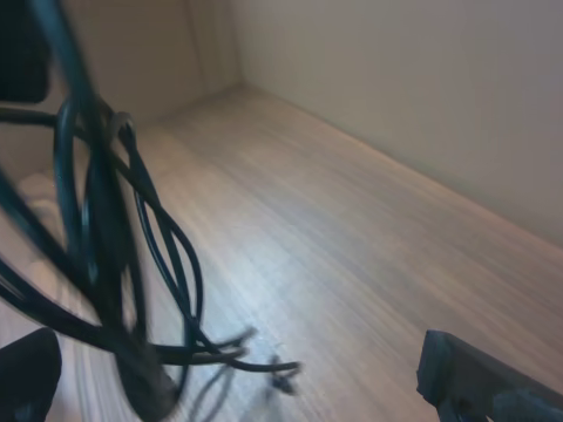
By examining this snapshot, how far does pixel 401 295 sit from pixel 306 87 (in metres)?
0.53

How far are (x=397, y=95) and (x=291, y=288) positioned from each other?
0.38m

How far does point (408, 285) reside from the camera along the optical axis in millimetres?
523

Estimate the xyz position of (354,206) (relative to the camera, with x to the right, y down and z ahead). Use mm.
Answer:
(120, -7, 648)

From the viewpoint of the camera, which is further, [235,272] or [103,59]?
[103,59]

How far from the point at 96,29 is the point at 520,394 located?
0.97m

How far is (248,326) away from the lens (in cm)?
50.3

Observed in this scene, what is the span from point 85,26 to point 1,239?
1.598 feet

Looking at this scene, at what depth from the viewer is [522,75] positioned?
0.49 meters

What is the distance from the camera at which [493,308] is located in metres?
0.48

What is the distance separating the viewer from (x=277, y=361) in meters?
0.46

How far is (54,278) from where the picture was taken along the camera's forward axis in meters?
0.61

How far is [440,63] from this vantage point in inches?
22.39

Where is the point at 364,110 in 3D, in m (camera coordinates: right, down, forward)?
(0.156, -0.192, 0.744)

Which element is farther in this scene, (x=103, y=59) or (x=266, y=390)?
(x=103, y=59)

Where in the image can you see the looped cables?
(97,201)

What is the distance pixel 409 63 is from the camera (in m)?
0.61
